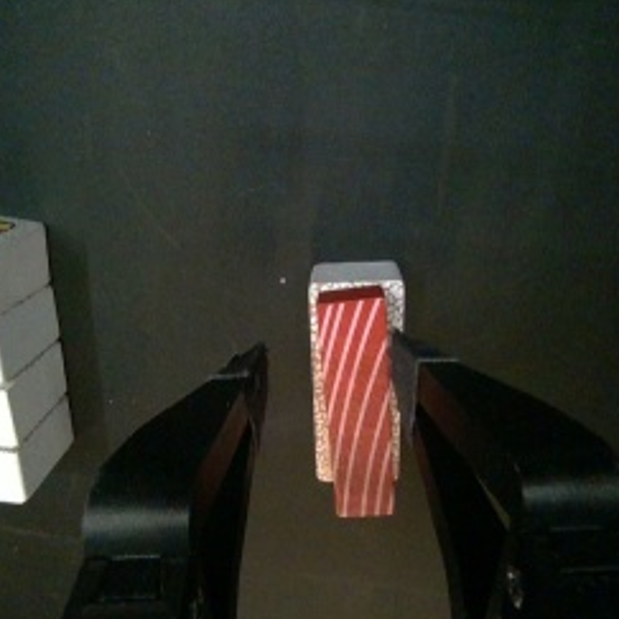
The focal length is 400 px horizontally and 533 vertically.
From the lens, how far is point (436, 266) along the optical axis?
15.9 cm

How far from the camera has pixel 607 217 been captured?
0.147 metres

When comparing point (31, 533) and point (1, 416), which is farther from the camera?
point (31, 533)

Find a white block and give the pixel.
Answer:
(357, 273)

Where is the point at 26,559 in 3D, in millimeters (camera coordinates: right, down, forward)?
(-163, 108, 229)

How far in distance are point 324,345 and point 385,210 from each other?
4.8 cm

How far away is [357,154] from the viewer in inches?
5.96

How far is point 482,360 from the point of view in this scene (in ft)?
0.546

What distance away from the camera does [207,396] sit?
0.104 metres

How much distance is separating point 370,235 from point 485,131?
5.0 cm

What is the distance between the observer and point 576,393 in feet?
0.542

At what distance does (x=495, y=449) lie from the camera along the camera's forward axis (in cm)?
7.8

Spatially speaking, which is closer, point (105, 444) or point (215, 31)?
point (215, 31)

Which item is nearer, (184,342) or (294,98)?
(294,98)

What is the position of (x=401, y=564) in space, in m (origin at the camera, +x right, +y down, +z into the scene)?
(0.046, 0.095, 0.199)

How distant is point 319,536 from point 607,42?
0.192 meters

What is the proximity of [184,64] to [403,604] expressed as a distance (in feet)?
0.703

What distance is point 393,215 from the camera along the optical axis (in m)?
0.156
